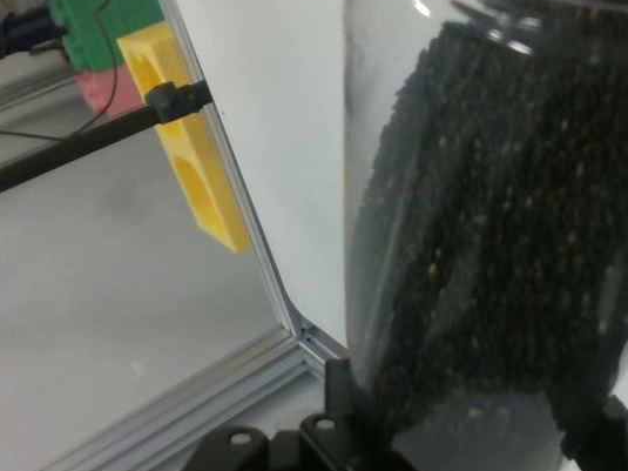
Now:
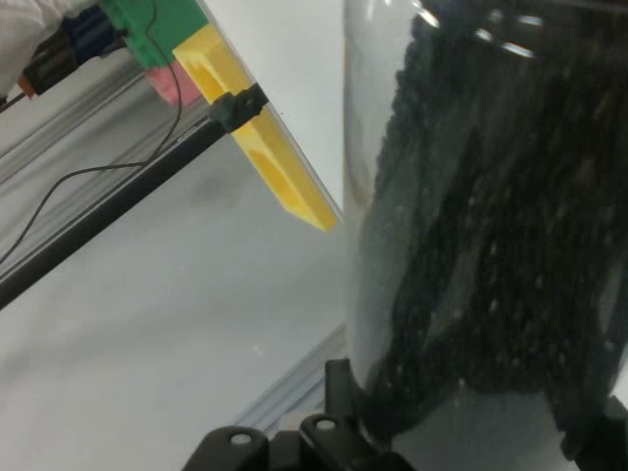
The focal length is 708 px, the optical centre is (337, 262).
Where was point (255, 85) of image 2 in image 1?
[201, 82]
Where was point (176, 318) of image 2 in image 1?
[54, 322]
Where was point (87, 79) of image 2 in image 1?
[10, 72]
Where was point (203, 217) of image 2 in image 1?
[106, 226]
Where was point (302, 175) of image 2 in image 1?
[225, 191]
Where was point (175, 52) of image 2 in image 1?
[120, 41]
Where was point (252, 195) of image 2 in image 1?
[164, 213]
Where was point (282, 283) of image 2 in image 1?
[177, 305]
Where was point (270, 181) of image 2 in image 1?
[189, 193]
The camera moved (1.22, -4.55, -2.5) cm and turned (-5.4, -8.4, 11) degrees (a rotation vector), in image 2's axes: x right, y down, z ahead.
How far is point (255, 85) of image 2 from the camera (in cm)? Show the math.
Same point in image 1: (201, 82)
Lens distortion: small
With the camera's turn undone = (201, 82) rotated by (5.4, 8.4, -11) degrees = (265, 34)
Shift in y = 34 - 85 = -51 px
Pixels from centre = 34 - 262 = -228 px
Depth = (focal length * move down - pixels from centre * move ahead) / shift = (708 * (-4.55) - (-228) * (-2.5)) / (-51) = (-3221.4 - 570) / (-51) = -3791.4 / (-51) = 74.3 cm
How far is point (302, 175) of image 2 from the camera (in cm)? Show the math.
Same point in image 1: (225, 191)
Lens distortion: small
With the camera's turn undone = (225, 191) rotated by (5.4, 8.4, -11) degrees = (311, 137)
Shift in y = 137 - 175 = -38 px
Pixels from centre = 137 - 262 = -125 px
Depth = (focal length * move down - pixels from centre * move ahead) / shift = (708 * (-4.55) - (-125) * (-2.5)) / (-38) = (-3221.4 - 312.5) / (-38) = -3533.9 / (-38) = 93.0 cm
